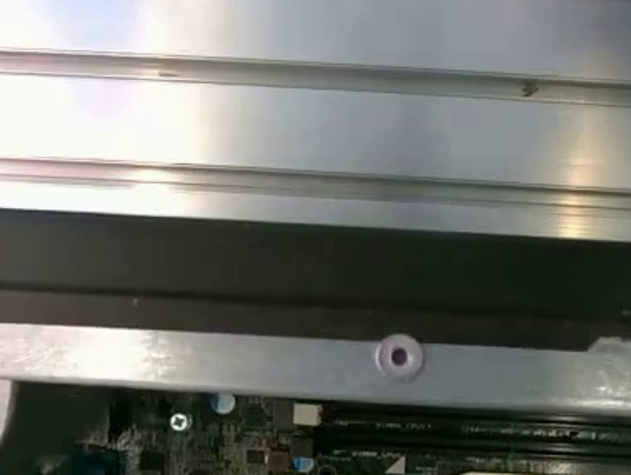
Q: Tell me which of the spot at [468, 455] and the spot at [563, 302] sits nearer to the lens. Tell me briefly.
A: Should be the spot at [563, 302].
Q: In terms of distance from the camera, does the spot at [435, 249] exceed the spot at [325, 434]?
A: No
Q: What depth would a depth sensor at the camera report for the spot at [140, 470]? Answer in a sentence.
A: It's 21.2 cm away.
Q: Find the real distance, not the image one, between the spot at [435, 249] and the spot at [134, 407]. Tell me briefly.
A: Around 17.0 cm.
